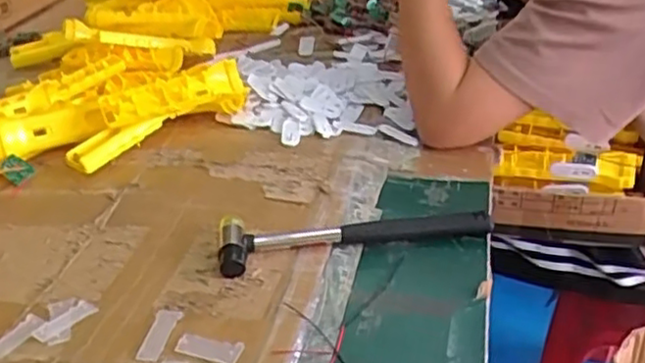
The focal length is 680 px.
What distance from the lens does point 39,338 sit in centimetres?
51.8

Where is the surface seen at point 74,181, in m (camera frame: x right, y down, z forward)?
(-0.266, -0.001, 0.728)

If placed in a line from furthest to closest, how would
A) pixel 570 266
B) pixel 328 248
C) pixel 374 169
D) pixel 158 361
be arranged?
pixel 570 266
pixel 374 169
pixel 328 248
pixel 158 361

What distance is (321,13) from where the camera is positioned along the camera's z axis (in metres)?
1.096

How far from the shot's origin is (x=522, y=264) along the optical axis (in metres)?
0.926

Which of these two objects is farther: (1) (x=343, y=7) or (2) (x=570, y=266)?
(1) (x=343, y=7)

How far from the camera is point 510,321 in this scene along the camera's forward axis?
147.4cm

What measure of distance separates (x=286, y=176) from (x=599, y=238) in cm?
36.4

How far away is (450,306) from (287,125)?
1.084 ft

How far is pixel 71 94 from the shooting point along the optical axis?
870 millimetres

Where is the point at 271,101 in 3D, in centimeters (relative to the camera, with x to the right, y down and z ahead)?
(-6.2, -9.6, 81.7)

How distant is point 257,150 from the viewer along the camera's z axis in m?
0.738

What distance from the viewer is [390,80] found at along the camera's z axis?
34.76 inches

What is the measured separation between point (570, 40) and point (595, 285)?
1.237ft

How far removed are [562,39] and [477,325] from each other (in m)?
0.303

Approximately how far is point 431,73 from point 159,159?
0.309 m

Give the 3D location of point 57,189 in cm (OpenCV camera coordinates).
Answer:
(-28.3, 0.9, 72.3)

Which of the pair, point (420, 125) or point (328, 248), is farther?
point (420, 125)

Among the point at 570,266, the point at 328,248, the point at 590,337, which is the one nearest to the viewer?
the point at 328,248

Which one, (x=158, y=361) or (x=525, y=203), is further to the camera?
(x=525, y=203)

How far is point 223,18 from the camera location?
1.103m

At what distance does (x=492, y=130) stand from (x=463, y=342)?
302mm

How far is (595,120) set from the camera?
26.96 inches
